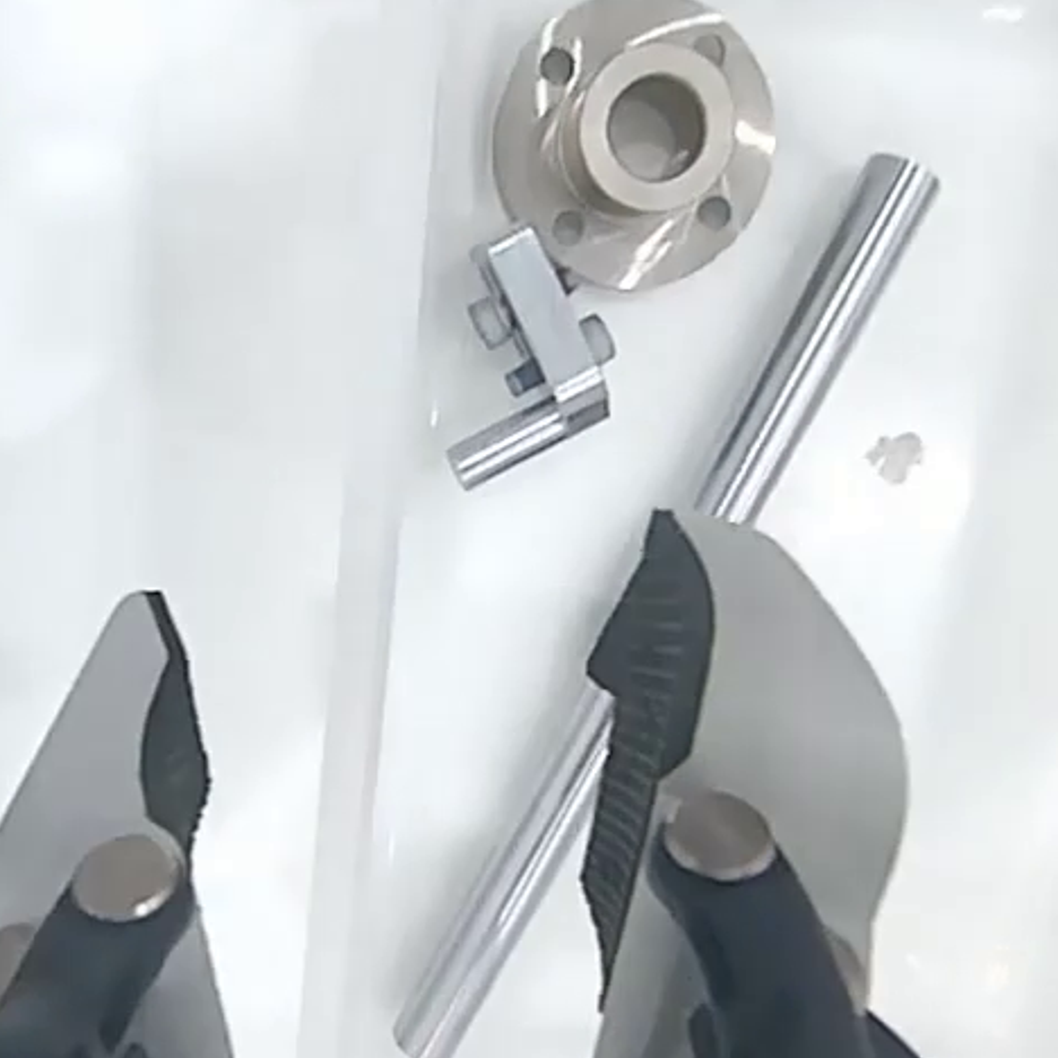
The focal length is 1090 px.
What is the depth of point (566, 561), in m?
0.246
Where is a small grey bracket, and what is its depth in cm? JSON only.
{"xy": [521, 315], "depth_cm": 21.5}
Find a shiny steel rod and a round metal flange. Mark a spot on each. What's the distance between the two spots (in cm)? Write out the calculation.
Shiny steel rod: pixel (894, 200), depth ≈ 22.4 cm
Round metal flange: pixel (631, 141), depth ≈ 21.0 cm
Offset across the image ≈ 5.8 cm
Depth offset = 22.4 − 21.0 = 1.4 cm
Straight-line distance = √(offset across the image² + depth offset²) = √(5.8² + 1.4²) = 6.0 cm
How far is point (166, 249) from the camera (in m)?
0.223
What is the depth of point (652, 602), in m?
0.110
